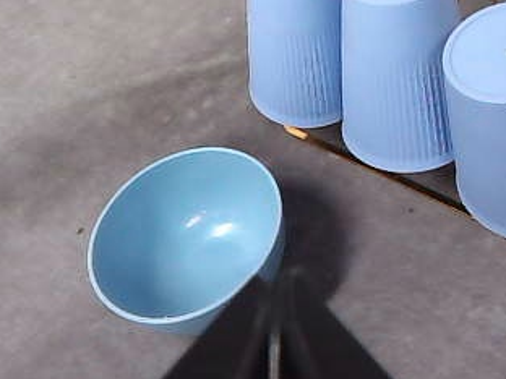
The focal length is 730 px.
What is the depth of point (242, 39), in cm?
61.5
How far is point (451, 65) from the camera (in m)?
0.326
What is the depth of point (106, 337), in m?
0.457
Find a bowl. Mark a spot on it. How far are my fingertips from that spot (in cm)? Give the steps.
Where the fingertips would meet: pixel (276, 299), depth ≈ 12.3 cm
Bowl: pixel (190, 227), depth ≈ 47.1 cm
Ahead = object depth − fingertip depth = 47.1 − 12.3 = 34.8 cm
Right of the fingertips ≈ -5.3 cm
Down from the fingertips ≈ 3.7 cm
Total distance = √(ahead² + right² + down²) = √(34.8² + (-5.3)² + 3.7²) = 35.4 cm
